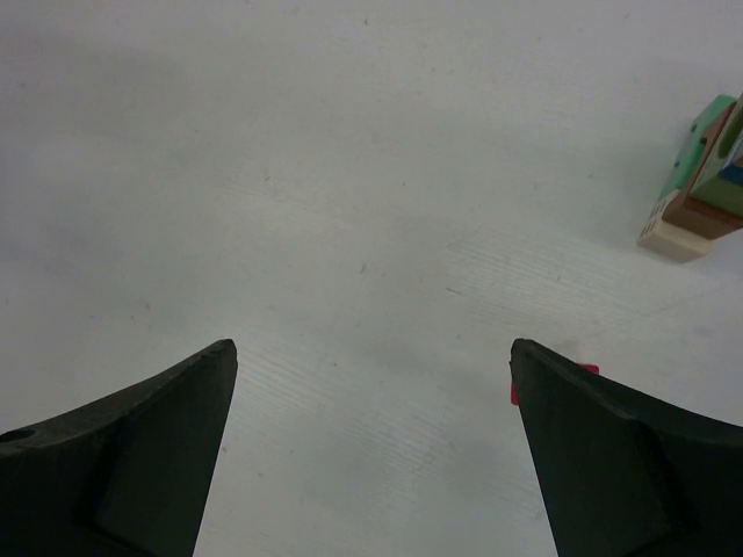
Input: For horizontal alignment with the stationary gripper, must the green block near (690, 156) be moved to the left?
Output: yes
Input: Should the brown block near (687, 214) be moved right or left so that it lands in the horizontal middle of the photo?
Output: left
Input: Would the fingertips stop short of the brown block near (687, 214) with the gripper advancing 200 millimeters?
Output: no
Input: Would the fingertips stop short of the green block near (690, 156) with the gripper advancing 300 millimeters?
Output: no
